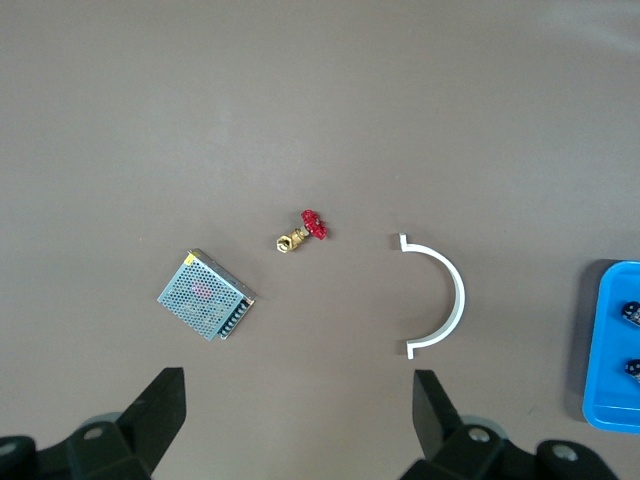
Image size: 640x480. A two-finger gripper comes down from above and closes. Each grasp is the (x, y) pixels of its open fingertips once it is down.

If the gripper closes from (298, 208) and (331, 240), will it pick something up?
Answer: Yes

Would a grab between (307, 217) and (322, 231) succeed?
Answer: No

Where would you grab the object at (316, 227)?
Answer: [[304, 231], [326, 217]]

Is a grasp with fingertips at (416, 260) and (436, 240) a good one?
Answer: No

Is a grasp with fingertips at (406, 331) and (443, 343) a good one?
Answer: No

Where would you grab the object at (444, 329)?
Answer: [[447, 291], [467, 290]]

